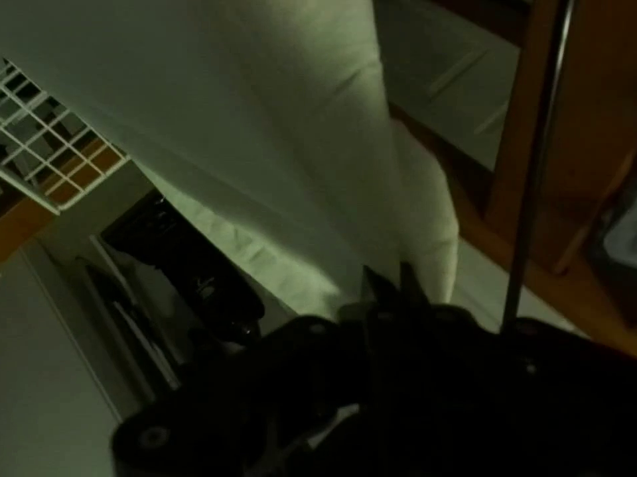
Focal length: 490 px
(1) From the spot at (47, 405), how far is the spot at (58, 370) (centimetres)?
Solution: 11.2 centimetres
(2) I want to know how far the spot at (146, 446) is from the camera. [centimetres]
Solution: 8.1 centimetres
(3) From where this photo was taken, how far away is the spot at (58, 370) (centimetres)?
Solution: 152.4 centimetres
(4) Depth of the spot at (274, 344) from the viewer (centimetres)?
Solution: 11.2 centimetres
